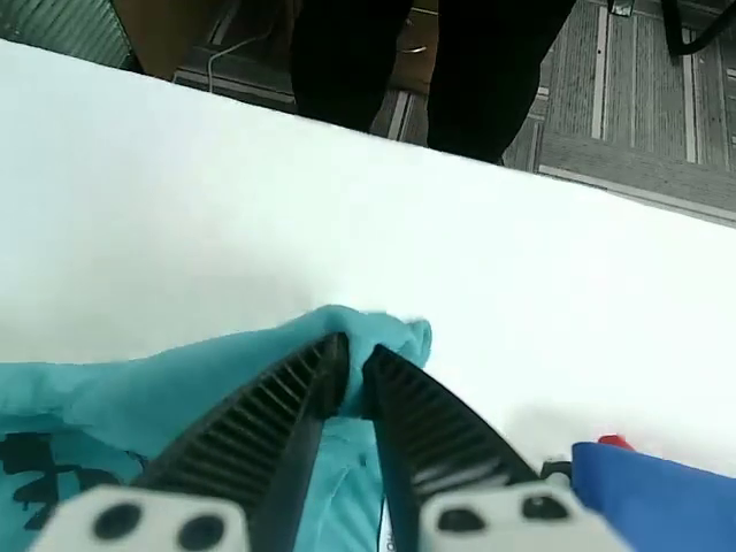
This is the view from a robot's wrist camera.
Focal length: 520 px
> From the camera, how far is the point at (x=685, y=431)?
26.7 cm
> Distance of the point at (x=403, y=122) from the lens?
126.7 cm
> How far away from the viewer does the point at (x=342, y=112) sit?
74.1 cm
